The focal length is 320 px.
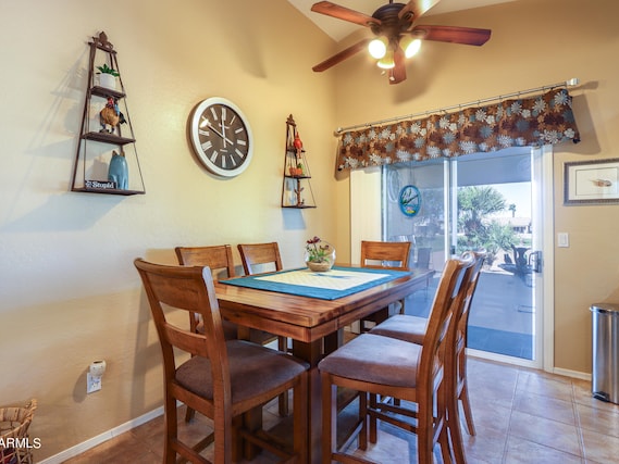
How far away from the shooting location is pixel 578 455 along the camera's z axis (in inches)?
65.9

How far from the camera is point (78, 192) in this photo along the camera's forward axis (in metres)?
1.75

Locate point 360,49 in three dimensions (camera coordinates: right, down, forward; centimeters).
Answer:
(37, -132, 229)

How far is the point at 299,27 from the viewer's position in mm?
3299

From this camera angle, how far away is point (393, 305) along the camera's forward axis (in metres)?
2.74

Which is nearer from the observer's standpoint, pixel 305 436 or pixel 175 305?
pixel 175 305

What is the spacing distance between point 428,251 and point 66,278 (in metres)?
2.99

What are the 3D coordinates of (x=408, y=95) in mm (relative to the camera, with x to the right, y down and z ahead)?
(1033, -1432, 3325)

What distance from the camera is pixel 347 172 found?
379 centimetres

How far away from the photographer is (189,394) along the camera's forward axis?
4.16ft

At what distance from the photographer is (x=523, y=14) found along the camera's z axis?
2.72 meters

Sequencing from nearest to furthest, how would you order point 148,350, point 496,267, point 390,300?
point 390,300 < point 148,350 < point 496,267

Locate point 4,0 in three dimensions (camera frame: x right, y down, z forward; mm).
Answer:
(-1432, -1090, 1506)

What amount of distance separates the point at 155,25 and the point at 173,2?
0.25 metres

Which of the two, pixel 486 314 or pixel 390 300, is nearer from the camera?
pixel 390 300

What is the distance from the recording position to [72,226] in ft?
5.66

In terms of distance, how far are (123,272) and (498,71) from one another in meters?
3.40

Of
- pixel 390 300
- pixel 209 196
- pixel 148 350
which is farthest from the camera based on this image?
pixel 209 196

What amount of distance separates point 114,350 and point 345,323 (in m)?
1.43

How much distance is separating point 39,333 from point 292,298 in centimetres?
130

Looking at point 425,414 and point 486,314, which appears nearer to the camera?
point 425,414

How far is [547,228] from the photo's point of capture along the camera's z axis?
264cm

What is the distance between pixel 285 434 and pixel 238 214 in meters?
1.62
